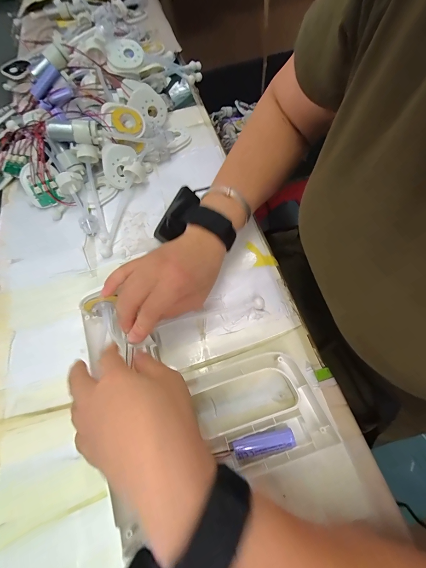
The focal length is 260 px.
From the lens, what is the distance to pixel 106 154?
355 millimetres

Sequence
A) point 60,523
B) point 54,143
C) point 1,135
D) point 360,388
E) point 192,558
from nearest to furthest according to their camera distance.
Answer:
point 192,558, point 60,523, point 360,388, point 54,143, point 1,135

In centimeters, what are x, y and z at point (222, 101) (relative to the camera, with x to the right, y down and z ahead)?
(2.9, -53.6, 76.4)

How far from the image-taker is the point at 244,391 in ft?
0.838

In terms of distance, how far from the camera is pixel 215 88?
2.439 ft

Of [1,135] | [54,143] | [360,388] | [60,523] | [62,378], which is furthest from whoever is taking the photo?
[1,135]

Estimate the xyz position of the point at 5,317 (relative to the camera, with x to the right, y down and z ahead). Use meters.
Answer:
(-0.235, 0.038, 0.296)

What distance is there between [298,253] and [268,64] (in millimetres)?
702

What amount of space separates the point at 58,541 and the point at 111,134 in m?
0.430

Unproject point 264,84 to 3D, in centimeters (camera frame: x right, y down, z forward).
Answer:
(15.6, -60.6, 79.3)

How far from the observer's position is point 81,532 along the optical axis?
209mm

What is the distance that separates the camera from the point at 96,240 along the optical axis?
34.0cm

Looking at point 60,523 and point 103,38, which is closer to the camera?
point 60,523

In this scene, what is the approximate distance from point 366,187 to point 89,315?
10.78 inches

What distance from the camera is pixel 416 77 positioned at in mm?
151

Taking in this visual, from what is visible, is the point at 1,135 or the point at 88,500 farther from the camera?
the point at 1,135

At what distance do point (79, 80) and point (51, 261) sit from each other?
297mm

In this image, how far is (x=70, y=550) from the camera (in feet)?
0.668

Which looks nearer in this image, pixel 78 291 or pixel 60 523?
pixel 60 523

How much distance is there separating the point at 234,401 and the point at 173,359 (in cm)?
7.4

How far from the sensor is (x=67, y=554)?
0.203 meters

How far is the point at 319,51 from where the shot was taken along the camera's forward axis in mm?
223

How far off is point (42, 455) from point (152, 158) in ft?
1.262
